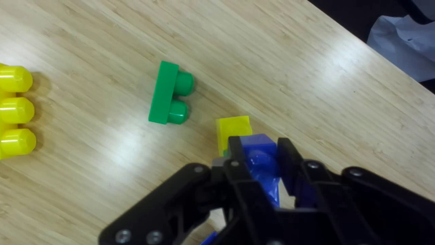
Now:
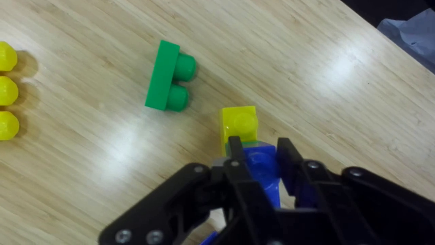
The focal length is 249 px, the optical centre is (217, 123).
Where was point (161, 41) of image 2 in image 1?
[162, 61]
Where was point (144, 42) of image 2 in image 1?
[146, 60]
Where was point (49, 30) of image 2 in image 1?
[59, 52]
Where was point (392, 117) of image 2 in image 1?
[377, 123]
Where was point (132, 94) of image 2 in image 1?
[136, 108]
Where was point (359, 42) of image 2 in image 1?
[345, 53]
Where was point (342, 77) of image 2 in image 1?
[329, 86]
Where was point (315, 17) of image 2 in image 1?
[304, 32]
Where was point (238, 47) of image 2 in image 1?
[232, 62]
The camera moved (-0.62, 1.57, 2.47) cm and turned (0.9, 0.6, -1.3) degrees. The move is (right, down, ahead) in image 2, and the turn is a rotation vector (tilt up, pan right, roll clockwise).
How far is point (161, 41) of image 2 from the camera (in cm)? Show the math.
Match in image 1: (162, 61)
Lens distortion: small
Without the rotation = (162, 61) rotated by (-0.9, -0.6, 1.3) degrees = (161, 64)
Disparity in y = 64 - 41 = 23 px
Pixels from centre = 64 - 123 = -59 px
Depth = (focal length × move down - pixels from centre × move ahead) / disparity = (249 × 1.57 - (-59) × 2.47) / 23 = (390.93 - (-145.73)) / 23 = 536.66 / 23 = 23.3 cm
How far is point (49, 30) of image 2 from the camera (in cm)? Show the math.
Match in image 1: (59, 52)
Lens distortion: small
Without the rotation = (59, 52) rotated by (-0.9, -0.6, 1.3) degrees = (58, 52)
Disparity in y = 52 - 30 = 22 px
Pixels from centre = 52 - 123 = -71 px
Depth = (focal length × move down - pixels from centre × move ahead) / disparity = (249 × 1.57 - (-71) × 2.47) / 22 = (390.93 - (-175.37)) / 22 = 566.3 / 22 = 25.7 cm
